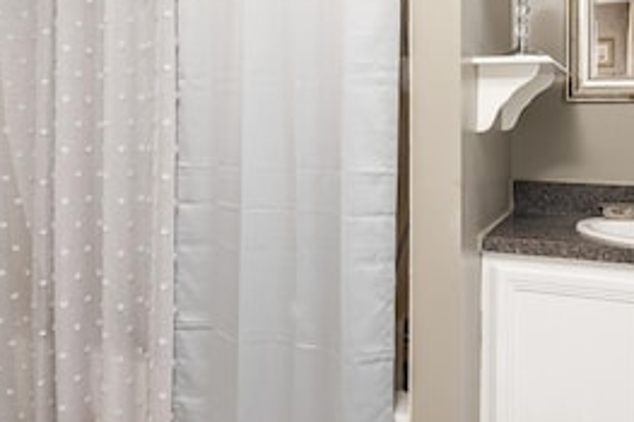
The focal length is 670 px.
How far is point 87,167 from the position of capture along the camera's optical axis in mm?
2100

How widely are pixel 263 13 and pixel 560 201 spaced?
1292 mm

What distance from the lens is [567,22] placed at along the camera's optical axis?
236 cm

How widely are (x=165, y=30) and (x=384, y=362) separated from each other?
111 cm

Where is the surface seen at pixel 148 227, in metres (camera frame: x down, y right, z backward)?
(0.04, -0.52, -2.06)

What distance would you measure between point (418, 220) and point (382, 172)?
15cm

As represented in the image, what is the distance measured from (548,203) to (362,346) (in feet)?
3.35

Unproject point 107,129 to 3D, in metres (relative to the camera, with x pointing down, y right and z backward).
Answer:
(-0.26, -0.64, -1.99)

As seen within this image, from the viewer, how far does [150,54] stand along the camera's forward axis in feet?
6.44

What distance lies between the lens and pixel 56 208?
2.08 m

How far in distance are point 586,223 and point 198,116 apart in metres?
1.25

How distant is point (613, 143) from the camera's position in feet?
7.77

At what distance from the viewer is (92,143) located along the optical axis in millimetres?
2091

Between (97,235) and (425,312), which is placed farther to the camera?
(97,235)

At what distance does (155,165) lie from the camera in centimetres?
197

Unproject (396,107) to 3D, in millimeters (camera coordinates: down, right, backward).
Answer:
(-275, 202, -1718)

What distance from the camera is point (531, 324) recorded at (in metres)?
1.97

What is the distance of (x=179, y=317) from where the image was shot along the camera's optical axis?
6.70ft

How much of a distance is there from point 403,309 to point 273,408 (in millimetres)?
461
